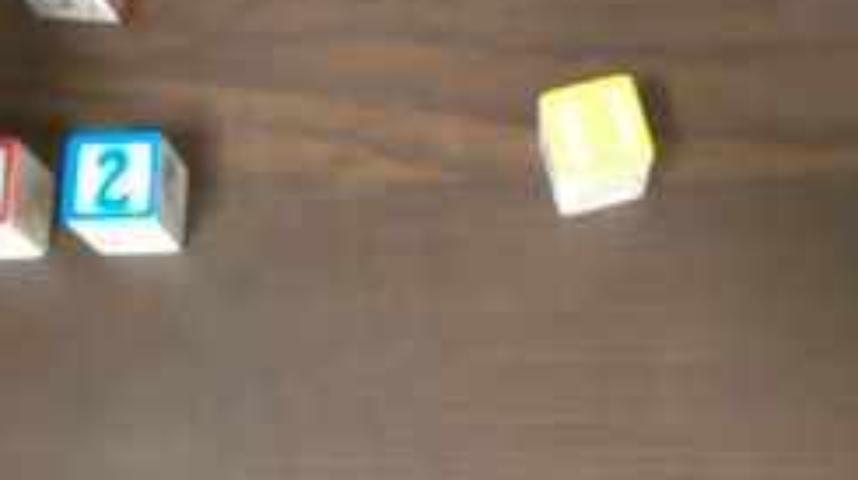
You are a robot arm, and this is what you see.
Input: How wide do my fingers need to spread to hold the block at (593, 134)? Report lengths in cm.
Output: approximately 3.3 cm
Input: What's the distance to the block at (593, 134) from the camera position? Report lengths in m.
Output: approximately 0.351 m
